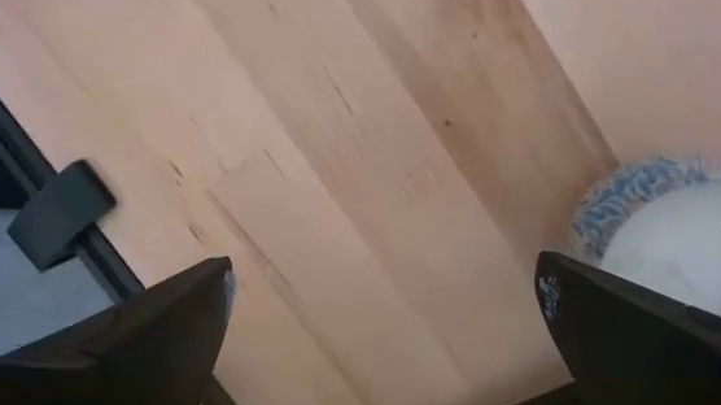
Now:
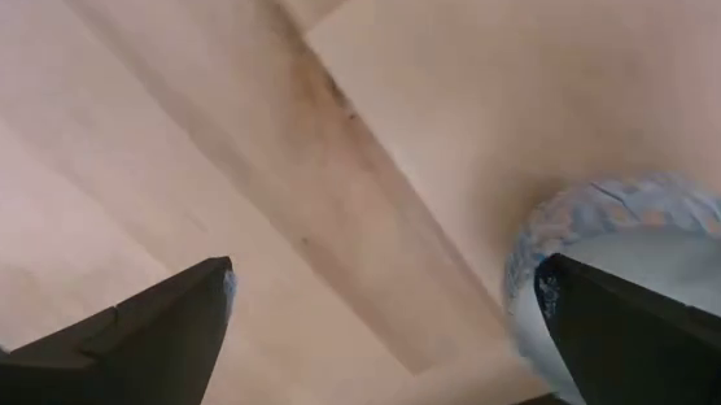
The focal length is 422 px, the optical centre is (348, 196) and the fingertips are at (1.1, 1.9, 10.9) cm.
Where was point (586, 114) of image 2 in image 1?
out of view
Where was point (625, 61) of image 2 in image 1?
out of view
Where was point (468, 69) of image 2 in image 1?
out of view
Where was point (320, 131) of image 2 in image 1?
[475, 6]
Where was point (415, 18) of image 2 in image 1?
out of view
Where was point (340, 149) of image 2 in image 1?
[491, 22]
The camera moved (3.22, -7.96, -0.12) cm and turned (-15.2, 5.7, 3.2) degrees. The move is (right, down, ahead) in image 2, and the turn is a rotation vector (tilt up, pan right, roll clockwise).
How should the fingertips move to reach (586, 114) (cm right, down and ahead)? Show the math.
Match in image 1: out of view, so can't triangulate
Depth by eye ~ 11.0 cm
Right of the camera = (x - centre x) * depth / focal length = (586 - 348) * 11.0 / 422 = 6.2 cm
Down from the camera = (y - centre y) * depth / focal length = (114 - 196) * 11.0 / 422 = -2.1 cm
Offset = (right, down, depth) - fingertips = (6.2, -2.1, 11.0) - (1.1, 1.9, 10.9) = (5.1, -4.0, 0.1) cm
Between the fingers? no
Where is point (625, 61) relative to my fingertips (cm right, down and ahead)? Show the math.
Match in image 1: out of view, so can't triangulate
Depth by eye ~ 10.3 cm
Right of the camera = (x - centre x) * depth / focal length = (625 - 348) * 10.3 / 422 = 6.8 cm
Down from the camera = (y - centre y) * depth / focal length = (61 - 196) * 10.3 / 422 = -3.3 cm
Offset = (right, down, depth) - fingertips = (6.8, -3.3, 10.3) - (1.1, 1.9, 10.9) = (5.7, -5.2, -0.6) cm
Between the fingers? no
